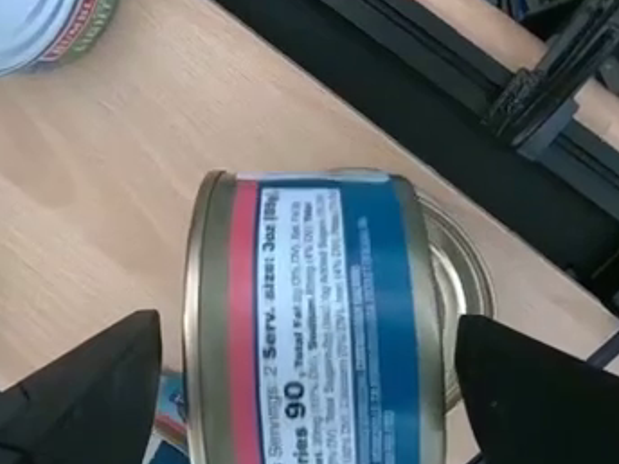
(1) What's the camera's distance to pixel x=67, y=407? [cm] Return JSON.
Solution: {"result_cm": 6.6}
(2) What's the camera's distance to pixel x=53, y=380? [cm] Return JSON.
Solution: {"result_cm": 7.3}
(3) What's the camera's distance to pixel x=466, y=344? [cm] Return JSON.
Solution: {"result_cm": 10.0}
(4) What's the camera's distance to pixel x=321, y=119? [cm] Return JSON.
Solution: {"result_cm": 20.4}
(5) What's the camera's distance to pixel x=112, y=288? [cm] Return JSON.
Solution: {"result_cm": 23.2}
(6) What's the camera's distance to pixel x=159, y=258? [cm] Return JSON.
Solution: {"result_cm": 22.6}
